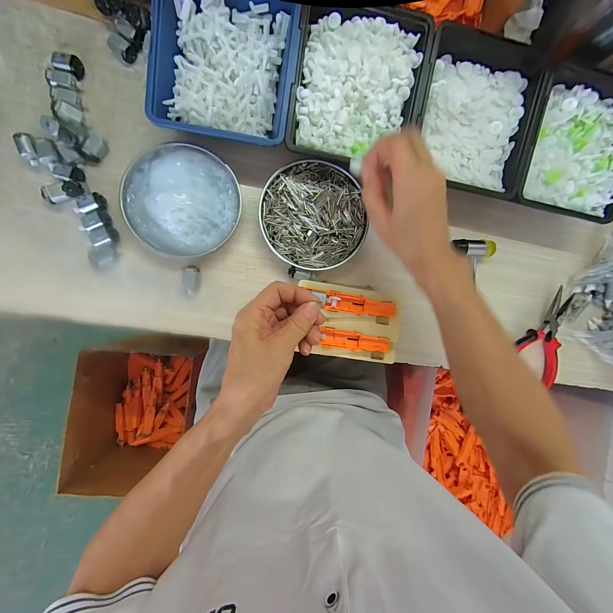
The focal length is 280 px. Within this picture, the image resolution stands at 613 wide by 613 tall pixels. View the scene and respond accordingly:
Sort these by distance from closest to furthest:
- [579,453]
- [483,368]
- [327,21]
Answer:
[483,368]
[327,21]
[579,453]

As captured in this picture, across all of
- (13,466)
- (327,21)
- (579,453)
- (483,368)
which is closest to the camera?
(483,368)

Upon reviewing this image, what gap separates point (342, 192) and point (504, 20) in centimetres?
28.5

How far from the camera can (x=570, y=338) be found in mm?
413

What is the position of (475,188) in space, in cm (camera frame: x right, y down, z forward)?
(21.4, -15.0, 35.3)

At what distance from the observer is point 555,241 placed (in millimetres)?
418

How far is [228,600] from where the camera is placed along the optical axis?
0.684ft

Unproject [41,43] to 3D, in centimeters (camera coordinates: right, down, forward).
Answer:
(-30.8, -30.6, 32.4)

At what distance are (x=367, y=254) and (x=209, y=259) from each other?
0.675 ft

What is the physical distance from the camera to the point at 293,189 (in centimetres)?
34.3

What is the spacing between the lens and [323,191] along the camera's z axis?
0.347m

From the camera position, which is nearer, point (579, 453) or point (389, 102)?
point (389, 102)

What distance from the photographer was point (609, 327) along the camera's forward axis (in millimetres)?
412

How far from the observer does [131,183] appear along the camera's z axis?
0.325 meters

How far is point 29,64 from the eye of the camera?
322 mm

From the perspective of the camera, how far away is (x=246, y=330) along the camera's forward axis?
247mm

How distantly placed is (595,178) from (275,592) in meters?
0.562

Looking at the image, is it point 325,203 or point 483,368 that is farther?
point 325,203

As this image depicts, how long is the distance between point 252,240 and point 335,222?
0.109 meters

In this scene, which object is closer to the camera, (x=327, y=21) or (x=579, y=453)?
(x=327, y=21)

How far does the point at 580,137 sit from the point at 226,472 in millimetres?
622

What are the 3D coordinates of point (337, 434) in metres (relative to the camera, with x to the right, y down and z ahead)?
(0.043, 0.175, 0.381)

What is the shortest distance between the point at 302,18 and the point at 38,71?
1.020 ft
